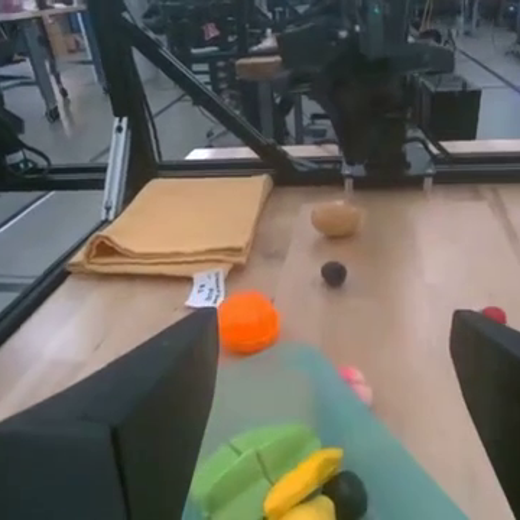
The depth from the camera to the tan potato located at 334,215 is 20 inches.
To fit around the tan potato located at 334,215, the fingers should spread 2 inches.
